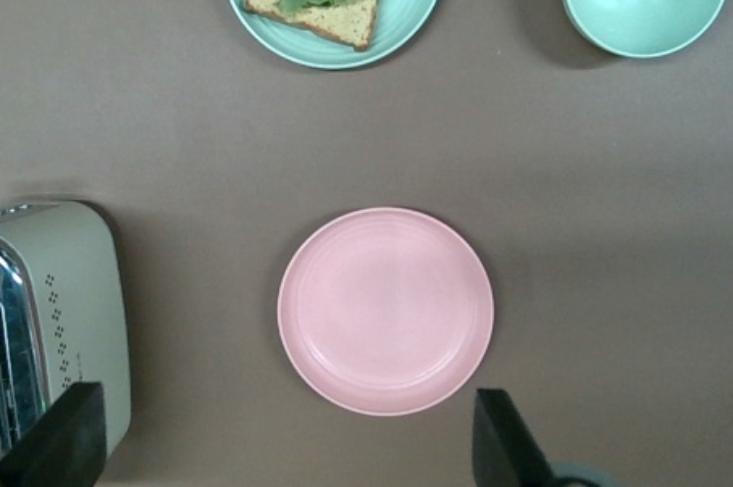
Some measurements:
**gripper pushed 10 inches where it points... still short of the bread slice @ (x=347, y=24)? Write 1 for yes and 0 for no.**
1

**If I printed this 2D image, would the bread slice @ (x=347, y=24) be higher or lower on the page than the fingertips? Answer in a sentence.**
In the 2D image, the bread slice @ (x=347, y=24) appears higher than the fingertips.

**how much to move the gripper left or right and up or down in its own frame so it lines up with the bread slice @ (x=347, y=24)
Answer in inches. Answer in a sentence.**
It's 1.0 inches right and 6.7 inches up in the gripper's frame.

